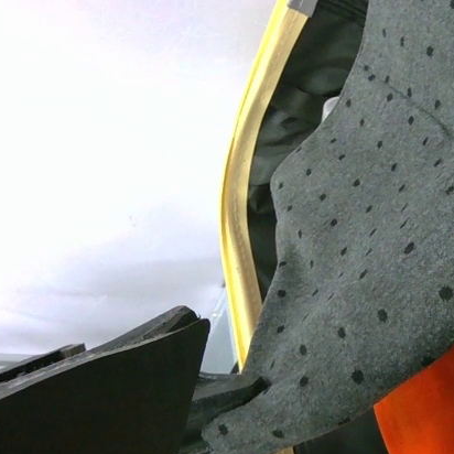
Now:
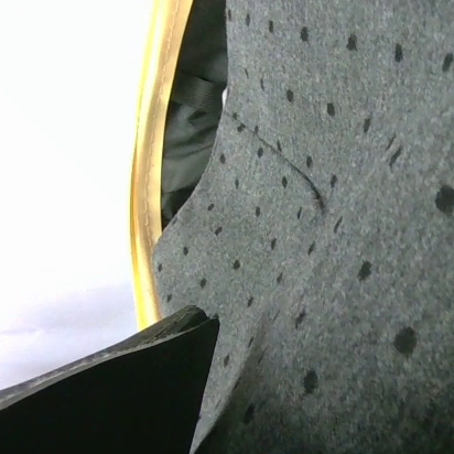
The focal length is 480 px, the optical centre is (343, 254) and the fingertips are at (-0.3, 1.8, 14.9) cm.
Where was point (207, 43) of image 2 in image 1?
[310, 59]
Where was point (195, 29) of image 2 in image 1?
[302, 46]
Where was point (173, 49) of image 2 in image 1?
[280, 61]
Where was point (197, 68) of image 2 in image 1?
[297, 80]
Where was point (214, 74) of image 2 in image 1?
[311, 86]
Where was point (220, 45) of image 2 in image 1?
[320, 62]
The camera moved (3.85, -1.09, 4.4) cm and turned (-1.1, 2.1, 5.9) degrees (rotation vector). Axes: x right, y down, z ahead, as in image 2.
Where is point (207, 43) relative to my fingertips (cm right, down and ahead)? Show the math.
In image 1: (310, 59)
Lens distortion: small
With the camera's turn undone = (310, 59) rotated by (1.1, -2.1, -5.9) degrees = (271, 53)
Disparity in x = 271 - 207 = 64 px
Pixels from centre = 271 - 343 = -72 px
Depth = (focal length * move right - pixels from centre * move ahead) / disparity = (480 * 3.85 - (-72) * 4.4) / 64 = (1848 - (-316.8)) / 64 = 2164.8 / 64 = 33.8 cm
Right of the camera ≈ -9.7 cm
Down from the camera ≈ -15.1 cm
From the fingertips = (right, down, depth) - fingertips = (-9.7, -15.1, 33.8) - (-0.3, 1.8, 14.9) = (-9.4, -16.9, 18.9) cm
Would closing now pinch that exact spot? no
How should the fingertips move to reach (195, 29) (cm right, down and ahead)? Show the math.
In image 1: (302, 46)
Lens distortion: small
With the camera's turn undone = (302, 46) rotated by (1.1, -2.1, -5.9) degrees = (262, 40)
Disparity in x = 262 - 195 = 67 px
Pixels from centre = 262 - 343 = -81 px
Depth = (focal length * move right - pixels from centre * move ahead) / disparity = (480 * 3.85 - (-81) * 4.4) / 67 = (1848 - (-356.4)) / 67 = 2204.4 / 67 = 32.9 cm
Right of the camera ≈ -10.3 cm
Down from the camera ≈ -15.7 cm
From the fingertips = (right, down, depth) - fingertips = (-10.3, -15.7, 32.9) - (-0.3, 1.8, 14.9) = (-10.0, -17.5, 18.0) cm
Would closing now pinch that exact spot? no
